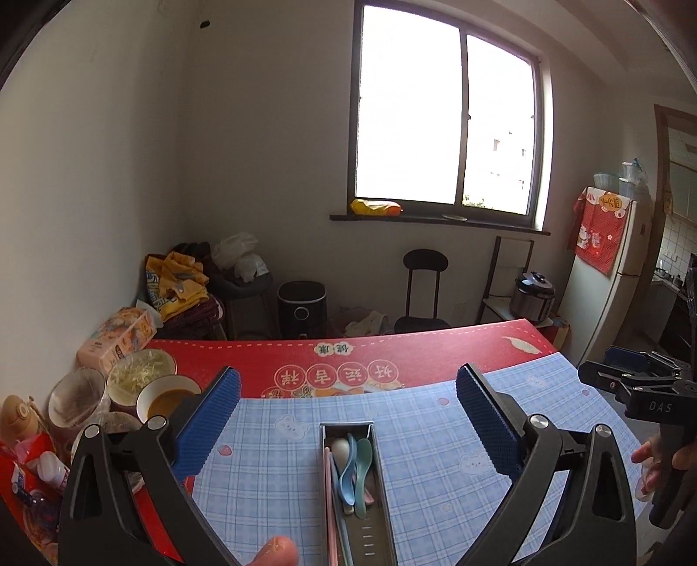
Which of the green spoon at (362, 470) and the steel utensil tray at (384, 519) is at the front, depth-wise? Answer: steel utensil tray
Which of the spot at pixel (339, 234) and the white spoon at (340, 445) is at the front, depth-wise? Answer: white spoon at (340, 445)
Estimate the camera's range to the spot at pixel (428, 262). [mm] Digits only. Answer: 1360
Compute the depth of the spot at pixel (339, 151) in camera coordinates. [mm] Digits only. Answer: 1151
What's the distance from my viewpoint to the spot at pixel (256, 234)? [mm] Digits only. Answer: 1247
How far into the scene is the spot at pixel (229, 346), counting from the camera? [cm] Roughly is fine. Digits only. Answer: 66
